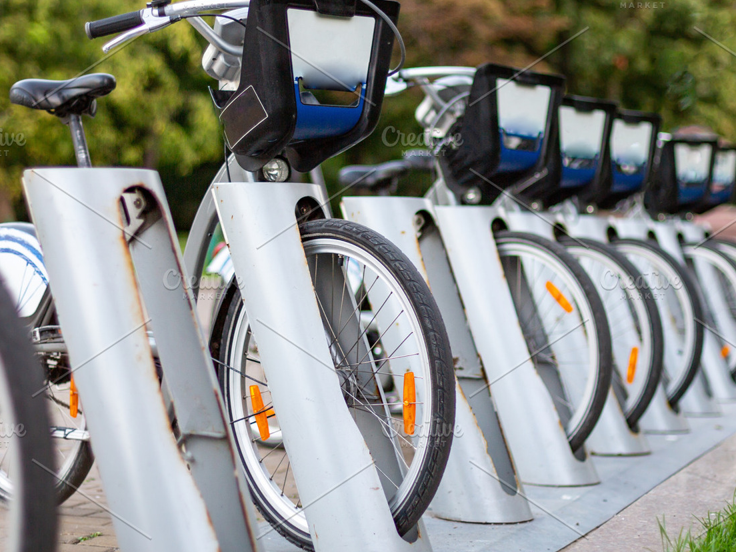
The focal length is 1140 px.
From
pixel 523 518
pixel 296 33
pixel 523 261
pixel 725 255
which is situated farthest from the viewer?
pixel 725 255

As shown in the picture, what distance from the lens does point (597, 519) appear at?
3.38 m

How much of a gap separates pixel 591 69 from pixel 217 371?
21.2 meters

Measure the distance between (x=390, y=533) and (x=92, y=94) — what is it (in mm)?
1265

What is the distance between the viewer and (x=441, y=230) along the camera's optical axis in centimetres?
374

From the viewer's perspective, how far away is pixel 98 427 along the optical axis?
2.20m

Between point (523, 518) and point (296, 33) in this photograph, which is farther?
point (523, 518)

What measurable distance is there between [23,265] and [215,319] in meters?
0.75

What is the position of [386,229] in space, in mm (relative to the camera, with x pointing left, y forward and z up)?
(-55, 3408, 139)

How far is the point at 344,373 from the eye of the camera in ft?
9.63

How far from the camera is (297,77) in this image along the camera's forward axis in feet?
8.95

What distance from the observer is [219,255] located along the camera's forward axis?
467 cm

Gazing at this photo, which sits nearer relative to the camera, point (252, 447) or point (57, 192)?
point (57, 192)

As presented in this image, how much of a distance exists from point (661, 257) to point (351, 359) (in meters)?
2.47

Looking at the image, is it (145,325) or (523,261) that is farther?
(523,261)

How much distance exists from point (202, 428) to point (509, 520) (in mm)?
1312

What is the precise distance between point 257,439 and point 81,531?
0.63 metres

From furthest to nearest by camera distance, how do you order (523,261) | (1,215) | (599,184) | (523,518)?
(1,215) > (599,184) > (523,261) > (523,518)

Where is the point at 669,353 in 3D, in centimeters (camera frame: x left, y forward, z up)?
(-135, 513, -35)

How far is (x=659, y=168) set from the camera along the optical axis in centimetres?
621

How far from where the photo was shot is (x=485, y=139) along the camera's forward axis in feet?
12.8

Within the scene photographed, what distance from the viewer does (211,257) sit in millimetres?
4756

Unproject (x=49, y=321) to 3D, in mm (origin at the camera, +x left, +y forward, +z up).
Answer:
(961, 3452, -138)
